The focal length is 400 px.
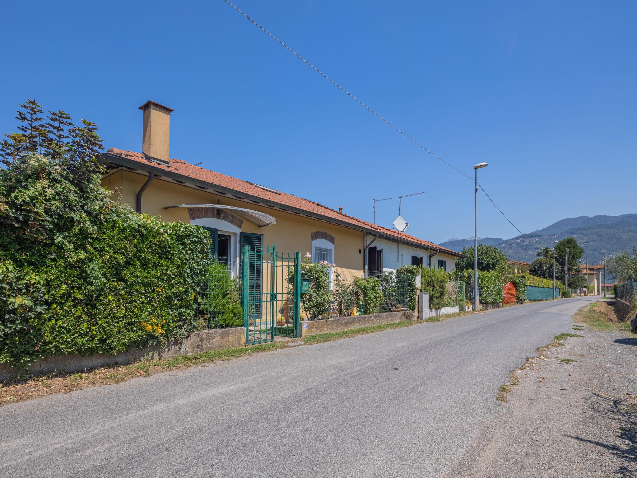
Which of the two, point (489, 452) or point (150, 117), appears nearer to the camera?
point (489, 452)

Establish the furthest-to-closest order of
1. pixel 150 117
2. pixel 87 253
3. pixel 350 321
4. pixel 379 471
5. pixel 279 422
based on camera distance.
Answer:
pixel 350 321
pixel 150 117
pixel 87 253
pixel 279 422
pixel 379 471

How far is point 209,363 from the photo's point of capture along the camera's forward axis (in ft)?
23.8

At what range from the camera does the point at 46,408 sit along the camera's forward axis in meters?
4.71

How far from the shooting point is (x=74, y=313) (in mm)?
5746

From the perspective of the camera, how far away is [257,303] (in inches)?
434

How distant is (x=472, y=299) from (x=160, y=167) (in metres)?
21.1

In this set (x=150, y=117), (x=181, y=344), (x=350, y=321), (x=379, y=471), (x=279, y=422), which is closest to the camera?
(x=379, y=471)

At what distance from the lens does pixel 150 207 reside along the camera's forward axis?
9.06 m

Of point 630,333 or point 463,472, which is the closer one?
point 463,472

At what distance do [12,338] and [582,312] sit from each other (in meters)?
26.2

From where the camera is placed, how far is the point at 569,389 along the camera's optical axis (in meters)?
6.08

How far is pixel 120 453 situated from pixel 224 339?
4774mm

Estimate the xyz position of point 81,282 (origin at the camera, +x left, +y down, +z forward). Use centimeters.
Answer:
(343, 63, 584)

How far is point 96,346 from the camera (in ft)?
19.8

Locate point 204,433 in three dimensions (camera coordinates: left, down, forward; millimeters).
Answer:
(1117, 1901, 3953)

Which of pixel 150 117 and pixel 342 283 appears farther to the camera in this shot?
pixel 342 283

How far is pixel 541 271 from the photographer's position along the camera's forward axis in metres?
67.6

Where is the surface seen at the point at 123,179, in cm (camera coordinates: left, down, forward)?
(409, -125, 851)

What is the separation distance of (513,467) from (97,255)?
19.3 feet

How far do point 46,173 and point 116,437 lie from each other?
379 centimetres

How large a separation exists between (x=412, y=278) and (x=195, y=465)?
46.4ft

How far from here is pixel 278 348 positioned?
29.5ft
